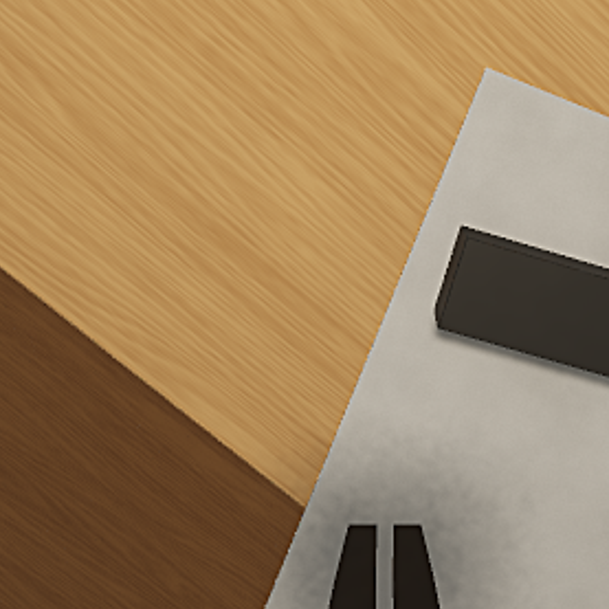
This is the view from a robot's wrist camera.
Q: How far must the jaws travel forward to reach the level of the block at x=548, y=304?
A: 18.2 centimeters
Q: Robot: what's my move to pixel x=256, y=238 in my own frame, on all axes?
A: left: 6.0 centimeters / up: 1.3 centimeters / forward: 21.5 centimeters
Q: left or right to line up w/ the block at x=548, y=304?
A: right
